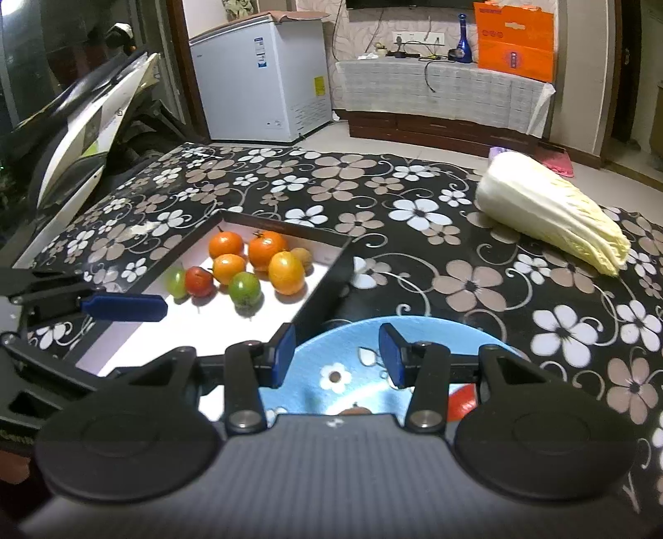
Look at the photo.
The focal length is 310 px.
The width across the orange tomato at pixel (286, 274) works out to 3.2 cm.
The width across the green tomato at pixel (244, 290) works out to 3.0 cm.
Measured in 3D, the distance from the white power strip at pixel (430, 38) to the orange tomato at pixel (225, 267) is 202.4 cm.
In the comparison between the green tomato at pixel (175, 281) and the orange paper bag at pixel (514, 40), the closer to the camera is the green tomato.
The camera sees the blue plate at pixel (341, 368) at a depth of 20.8 cm.
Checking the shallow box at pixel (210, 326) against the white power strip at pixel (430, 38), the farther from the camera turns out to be the white power strip.
